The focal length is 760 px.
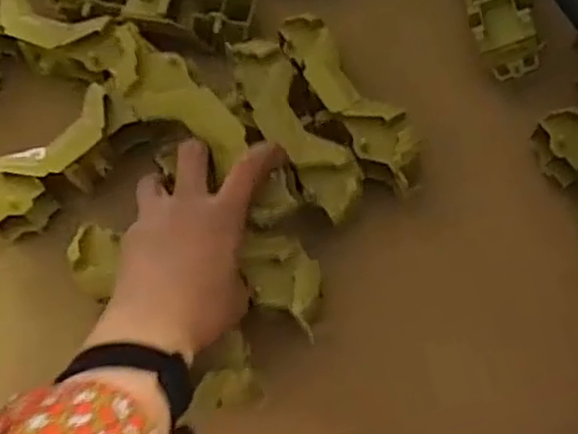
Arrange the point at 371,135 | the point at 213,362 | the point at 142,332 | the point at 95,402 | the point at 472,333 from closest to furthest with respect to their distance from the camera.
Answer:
the point at 95,402 < the point at 142,332 < the point at 213,362 < the point at 371,135 < the point at 472,333

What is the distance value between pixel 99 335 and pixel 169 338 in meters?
0.037

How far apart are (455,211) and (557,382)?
16.1 cm

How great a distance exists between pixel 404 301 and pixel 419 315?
18 millimetres

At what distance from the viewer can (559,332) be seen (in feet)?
1.953

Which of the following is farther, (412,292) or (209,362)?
(412,292)

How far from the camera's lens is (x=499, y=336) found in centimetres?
62.1

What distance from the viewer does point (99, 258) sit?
0.542 metres

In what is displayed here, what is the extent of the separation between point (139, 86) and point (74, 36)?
0.368 ft

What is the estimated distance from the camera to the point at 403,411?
0.644m

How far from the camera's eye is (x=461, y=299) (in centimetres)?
63.9

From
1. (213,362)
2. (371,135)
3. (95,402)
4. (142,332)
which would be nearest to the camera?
(95,402)

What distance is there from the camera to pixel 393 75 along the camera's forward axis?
0.685m

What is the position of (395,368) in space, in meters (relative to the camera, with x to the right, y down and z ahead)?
(0.092, 0.130, 0.653)

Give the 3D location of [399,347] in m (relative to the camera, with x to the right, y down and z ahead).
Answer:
(0.096, 0.112, 0.655)

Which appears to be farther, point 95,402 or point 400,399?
point 400,399

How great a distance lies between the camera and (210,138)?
1.750 feet

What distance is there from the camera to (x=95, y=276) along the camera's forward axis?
0.533 meters

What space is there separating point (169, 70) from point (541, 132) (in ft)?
0.922

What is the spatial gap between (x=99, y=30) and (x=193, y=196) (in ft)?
0.674

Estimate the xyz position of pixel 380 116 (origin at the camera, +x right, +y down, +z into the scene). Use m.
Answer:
(0.068, -0.075, 0.560)

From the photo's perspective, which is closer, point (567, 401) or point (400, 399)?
point (567, 401)

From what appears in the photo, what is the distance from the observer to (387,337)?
0.660 m
